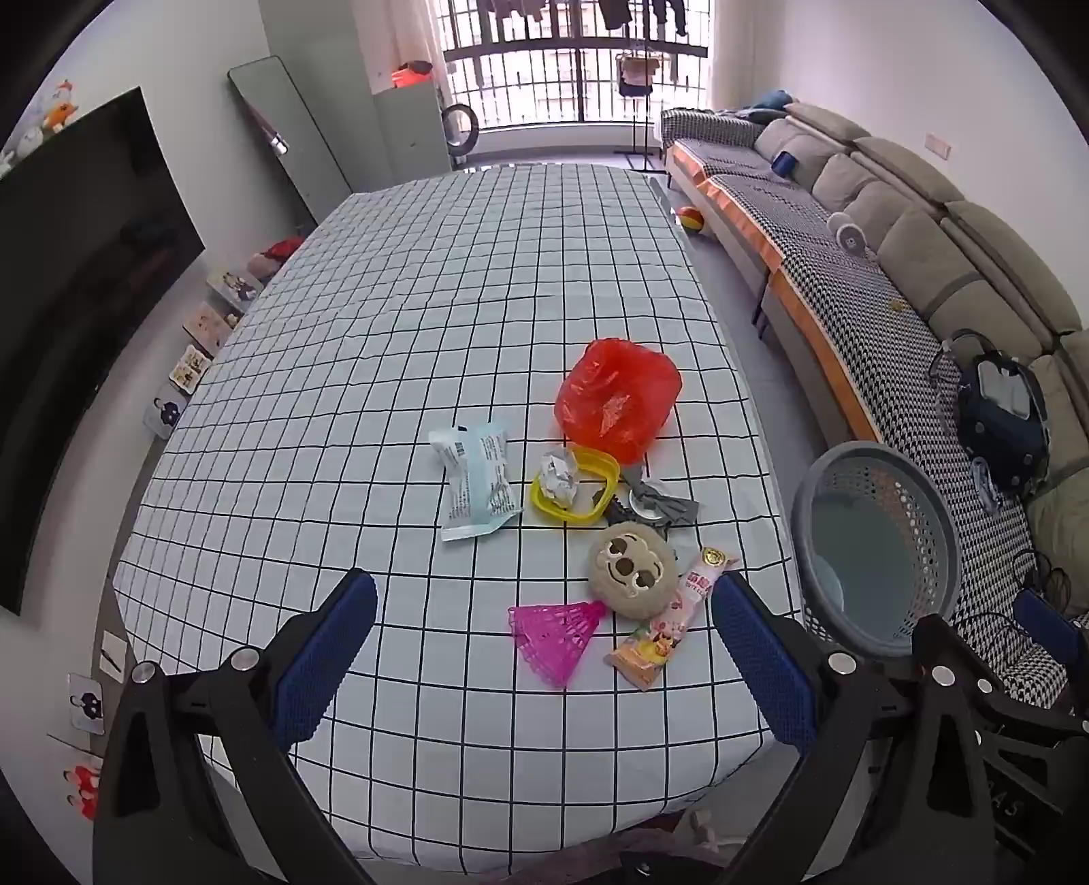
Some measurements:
Question: Tell me how wide the red plastic bag seen at (618, 395) is. A rough figure will do. Don't use digits.
Answer: Nine centimetres.

Question: distance camera the pink shuttlecock seen at (550, 634)
A rough figure will do. Don't use digits.
Answer: Twenty-eight centimetres.

Question: Compute the depth of the red plastic bag seen at (618, 395) in camera coordinates. A rough figure will do. Don't use digits.
Answer: Thirty-six centimetres.

